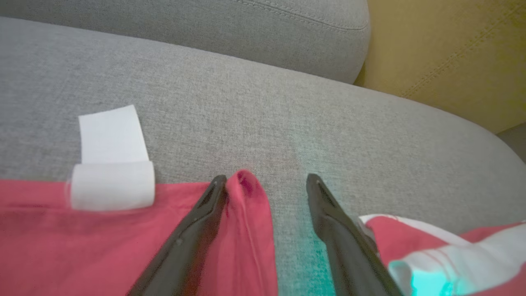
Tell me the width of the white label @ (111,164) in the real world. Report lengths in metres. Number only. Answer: 0.029
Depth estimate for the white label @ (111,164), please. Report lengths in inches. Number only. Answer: 3.4
